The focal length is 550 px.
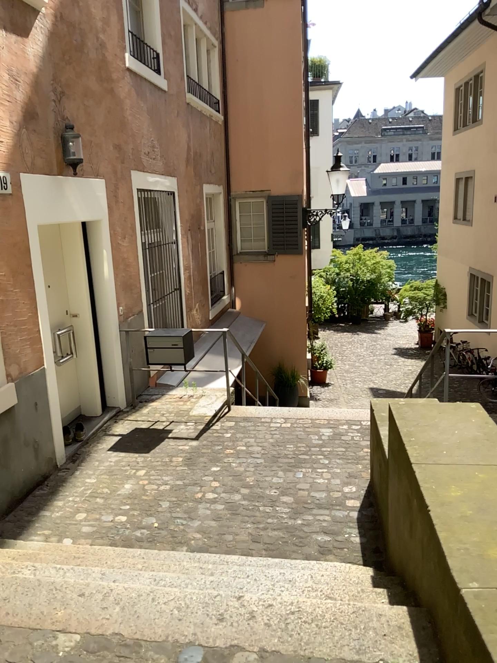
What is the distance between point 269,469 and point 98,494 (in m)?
1.37

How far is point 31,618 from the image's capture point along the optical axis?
6.80 ft

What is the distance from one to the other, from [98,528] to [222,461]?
4.26 ft

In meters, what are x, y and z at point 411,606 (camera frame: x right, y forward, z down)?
(0.65, 2.22, 1.11)

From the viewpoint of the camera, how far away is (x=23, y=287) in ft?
13.6

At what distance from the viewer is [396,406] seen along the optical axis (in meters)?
3.05

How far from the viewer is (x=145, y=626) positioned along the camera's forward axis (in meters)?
2.00

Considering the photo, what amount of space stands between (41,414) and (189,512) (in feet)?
4.76

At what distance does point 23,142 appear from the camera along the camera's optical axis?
4156 millimetres

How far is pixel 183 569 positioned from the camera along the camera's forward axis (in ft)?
8.40

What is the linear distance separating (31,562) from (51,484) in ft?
6.37

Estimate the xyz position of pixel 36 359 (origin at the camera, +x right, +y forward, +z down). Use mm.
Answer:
(-1655, 4270, 236)

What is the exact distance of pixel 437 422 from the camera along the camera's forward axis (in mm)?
2816

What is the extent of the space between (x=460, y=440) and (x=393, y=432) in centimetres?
37

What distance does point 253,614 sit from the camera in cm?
207

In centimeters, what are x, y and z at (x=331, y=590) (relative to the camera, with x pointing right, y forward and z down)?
(34, 230, 109)

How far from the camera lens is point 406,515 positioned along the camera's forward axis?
244cm

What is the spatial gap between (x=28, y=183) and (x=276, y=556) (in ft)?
11.3
